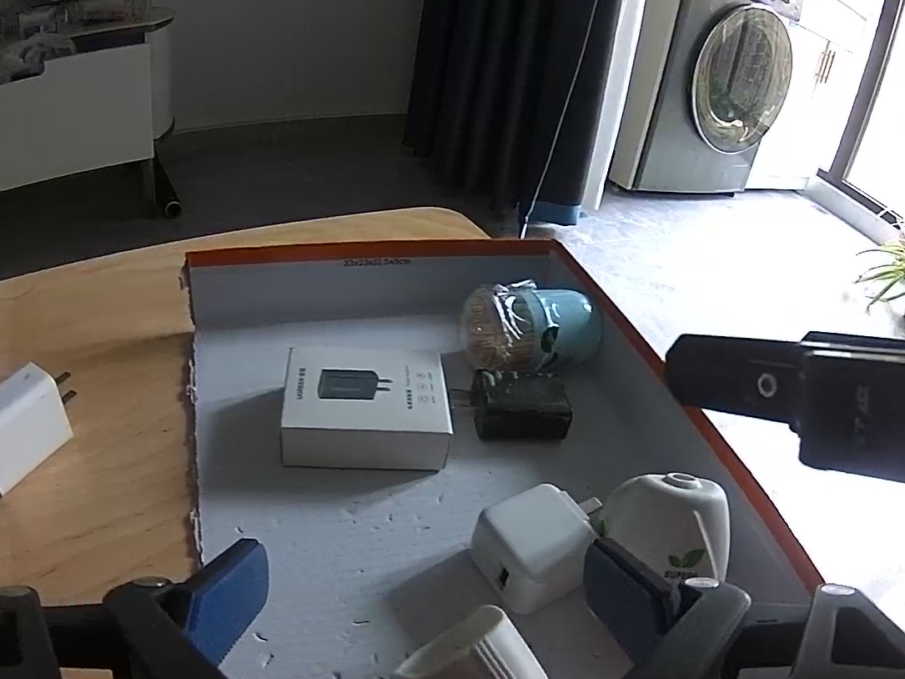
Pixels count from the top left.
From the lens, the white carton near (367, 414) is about 274 mm away.
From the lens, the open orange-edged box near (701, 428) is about 274 mm away.
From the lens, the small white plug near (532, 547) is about 230 mm away.
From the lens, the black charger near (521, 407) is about 300 mm away.
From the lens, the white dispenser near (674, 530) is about 208 mm away.
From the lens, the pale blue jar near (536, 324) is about 320 mm away.
